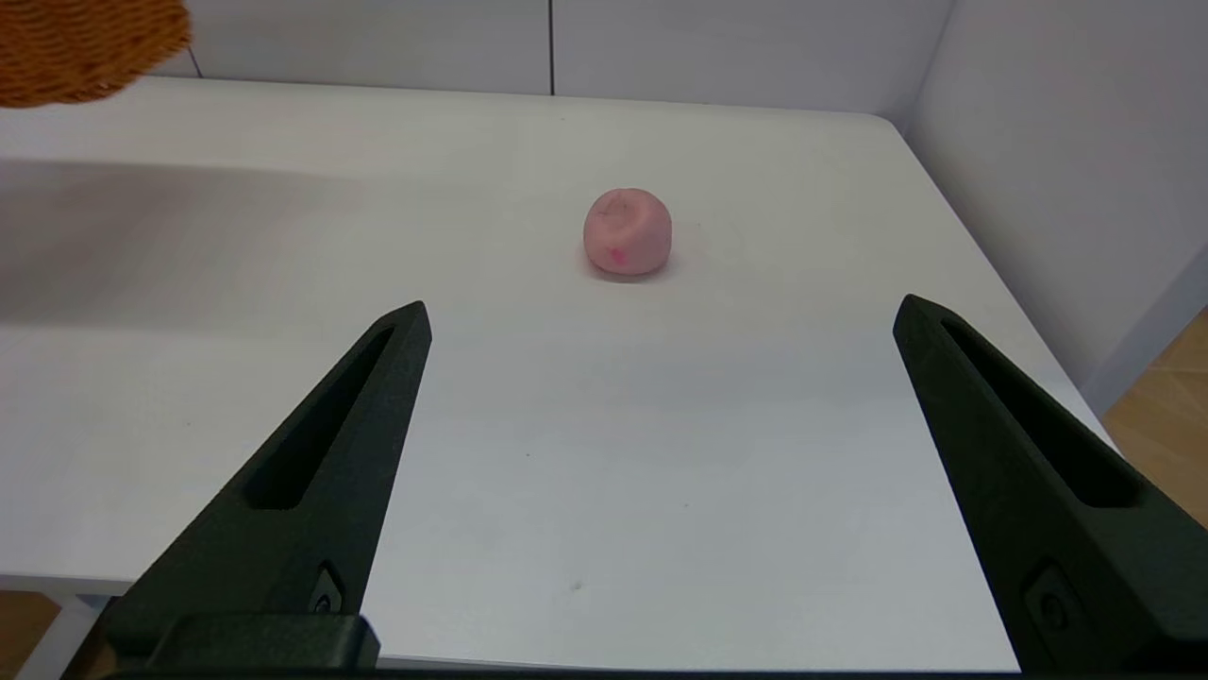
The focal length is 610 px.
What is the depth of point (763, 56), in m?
0.631
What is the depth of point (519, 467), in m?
0.297
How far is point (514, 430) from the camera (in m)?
0.315
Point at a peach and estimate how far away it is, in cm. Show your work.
Position in the image: (629, 230)
Opposite edges: (583, 232), (672, 232)
Span in the image = 672 - 583 = 89 px
True span ~ 6.0 cm
Depth = focal length * true span / span in the image = 610 * 6.0 / 89 = 41.1 cm
